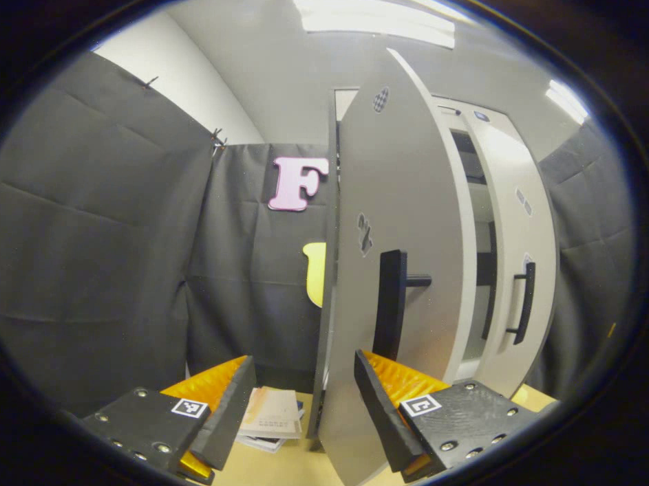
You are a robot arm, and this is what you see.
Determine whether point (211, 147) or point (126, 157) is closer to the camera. Point (126, 157)
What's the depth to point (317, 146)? 114.2 cm
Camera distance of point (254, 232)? 97.1 cm
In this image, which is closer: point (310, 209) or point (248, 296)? Point (248, 296)
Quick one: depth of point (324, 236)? 97.1 cm
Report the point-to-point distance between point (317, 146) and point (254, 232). 66.1 cm
